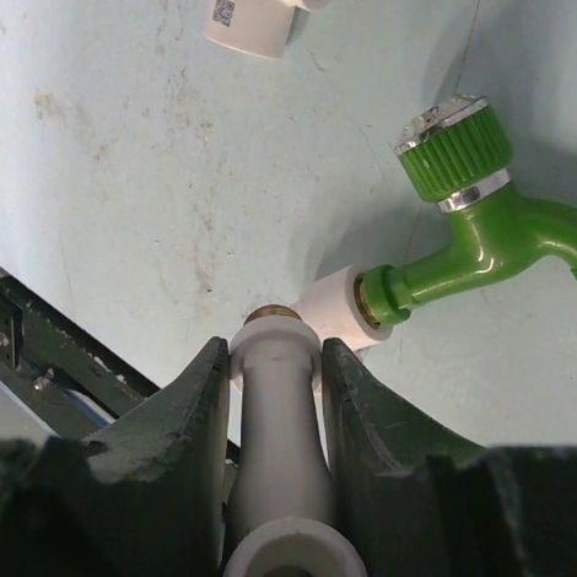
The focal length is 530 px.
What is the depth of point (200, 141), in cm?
29.8
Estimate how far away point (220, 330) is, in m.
0.334
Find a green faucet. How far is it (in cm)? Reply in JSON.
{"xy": [511, 230], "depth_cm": 19.3}
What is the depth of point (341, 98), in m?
0.242
